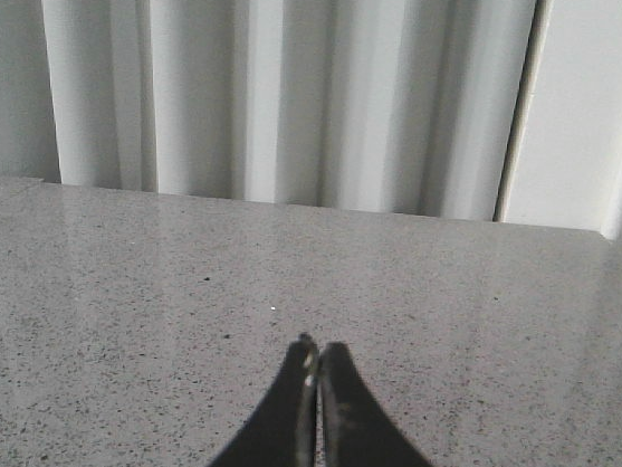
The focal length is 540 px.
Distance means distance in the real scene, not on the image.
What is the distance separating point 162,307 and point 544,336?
0.300 meters

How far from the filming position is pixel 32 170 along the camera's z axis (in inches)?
28.30

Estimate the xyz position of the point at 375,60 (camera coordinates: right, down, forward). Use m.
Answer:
(0.072, -0.192, 0.609)

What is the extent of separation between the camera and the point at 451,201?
26.23 inches

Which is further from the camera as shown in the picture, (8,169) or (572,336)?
(8,169)

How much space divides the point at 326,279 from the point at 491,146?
0.896 feet

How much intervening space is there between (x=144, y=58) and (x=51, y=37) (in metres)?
0.105

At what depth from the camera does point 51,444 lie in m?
0.300

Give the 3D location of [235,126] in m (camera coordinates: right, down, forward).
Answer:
(-0.093, -0.130, 0.670)

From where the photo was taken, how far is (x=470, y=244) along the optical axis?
593mm

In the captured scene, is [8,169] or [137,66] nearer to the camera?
[137,66]

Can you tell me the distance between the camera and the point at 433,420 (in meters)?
0.334

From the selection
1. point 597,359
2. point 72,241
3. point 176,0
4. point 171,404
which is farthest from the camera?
point 176,0

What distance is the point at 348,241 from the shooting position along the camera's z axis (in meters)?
0.580

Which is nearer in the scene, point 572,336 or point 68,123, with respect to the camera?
point 572,336

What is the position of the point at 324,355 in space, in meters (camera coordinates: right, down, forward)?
(0.003, 0.024, 0.107)

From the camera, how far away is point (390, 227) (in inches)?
24.61

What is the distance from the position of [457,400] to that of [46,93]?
0.597 m

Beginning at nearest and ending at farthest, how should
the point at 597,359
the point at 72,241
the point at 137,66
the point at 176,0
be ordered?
the point at 597,359 < the point at 72,241 < the point at 176,0 < the point at 137,66

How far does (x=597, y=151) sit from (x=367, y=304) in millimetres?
344

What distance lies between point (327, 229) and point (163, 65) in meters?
0.269

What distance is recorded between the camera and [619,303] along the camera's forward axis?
1.600 feet

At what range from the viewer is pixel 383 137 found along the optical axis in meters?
0.636
